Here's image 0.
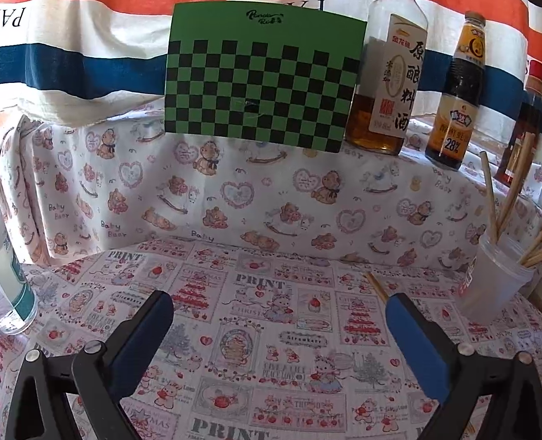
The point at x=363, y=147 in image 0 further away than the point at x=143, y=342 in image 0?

Yes.

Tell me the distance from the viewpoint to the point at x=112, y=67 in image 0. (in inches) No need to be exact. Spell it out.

Nine inches.

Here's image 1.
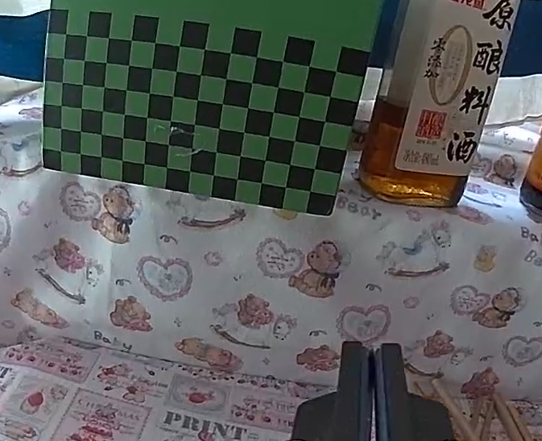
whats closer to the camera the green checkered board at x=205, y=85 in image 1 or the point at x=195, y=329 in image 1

The green checkered board at x=205, y=85 in image 1.

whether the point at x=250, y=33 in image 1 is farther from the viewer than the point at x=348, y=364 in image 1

Yes.

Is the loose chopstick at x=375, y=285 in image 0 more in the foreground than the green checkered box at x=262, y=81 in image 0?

No.

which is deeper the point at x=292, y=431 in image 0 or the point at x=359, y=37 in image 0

The point at x=359, y=37 in image 0.

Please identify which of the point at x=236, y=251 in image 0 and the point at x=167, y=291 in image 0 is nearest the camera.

The point at x=167, y=291 in image 0.

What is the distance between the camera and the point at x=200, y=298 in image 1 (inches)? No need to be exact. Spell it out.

Twelve inches.

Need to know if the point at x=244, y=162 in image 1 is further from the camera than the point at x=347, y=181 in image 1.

No.

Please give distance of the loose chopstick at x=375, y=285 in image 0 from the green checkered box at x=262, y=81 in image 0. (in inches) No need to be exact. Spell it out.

Ten inches.

